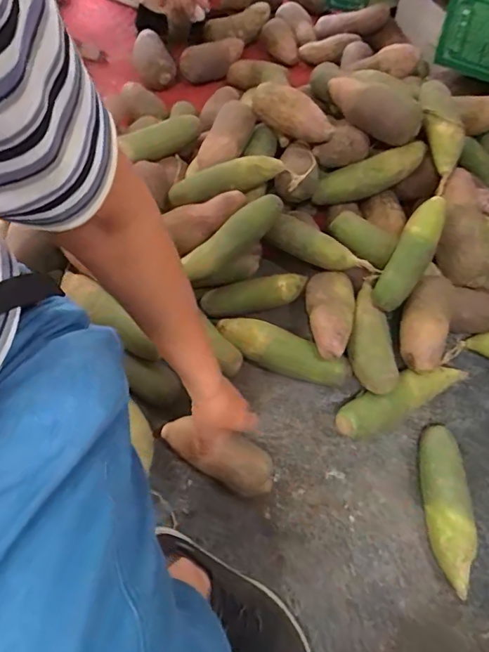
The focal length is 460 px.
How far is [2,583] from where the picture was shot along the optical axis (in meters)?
0.193

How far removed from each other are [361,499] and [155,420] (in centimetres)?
30.6

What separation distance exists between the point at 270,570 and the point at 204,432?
0.733 ft

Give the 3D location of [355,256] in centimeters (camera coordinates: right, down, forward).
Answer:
(17.4, -10.8, 71.5)

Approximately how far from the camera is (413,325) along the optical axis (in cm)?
66.3

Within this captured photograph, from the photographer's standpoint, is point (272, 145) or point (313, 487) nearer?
point (313, 487)

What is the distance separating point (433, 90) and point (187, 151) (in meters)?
0.436

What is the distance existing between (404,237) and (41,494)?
2.009ft

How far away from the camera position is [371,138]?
80.2 cm

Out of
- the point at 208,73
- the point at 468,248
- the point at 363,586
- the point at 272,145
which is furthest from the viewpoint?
the point at 208,73

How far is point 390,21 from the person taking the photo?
3.630ft

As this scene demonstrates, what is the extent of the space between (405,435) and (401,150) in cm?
47.1

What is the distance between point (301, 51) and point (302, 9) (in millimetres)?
179

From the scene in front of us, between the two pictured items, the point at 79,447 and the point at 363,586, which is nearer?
the point at 79,447

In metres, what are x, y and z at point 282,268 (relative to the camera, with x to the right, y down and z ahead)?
(0.068, -0.103, 0.810)

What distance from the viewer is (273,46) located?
1104 mm

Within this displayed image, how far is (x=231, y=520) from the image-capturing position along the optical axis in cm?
59.8

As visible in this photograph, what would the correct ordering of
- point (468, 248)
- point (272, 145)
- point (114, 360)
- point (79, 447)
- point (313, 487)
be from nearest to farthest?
1. point (79, 447)
2. point (114, 360)
3. point (313, 487)
4. point (468, 248)
5. point (272, 145)

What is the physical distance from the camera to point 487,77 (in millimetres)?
840

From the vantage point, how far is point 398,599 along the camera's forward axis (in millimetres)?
556

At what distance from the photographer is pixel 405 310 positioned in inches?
26.84

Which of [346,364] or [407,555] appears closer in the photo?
[407,555]

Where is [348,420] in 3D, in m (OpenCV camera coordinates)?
(0.137, 0.125, 0.602)
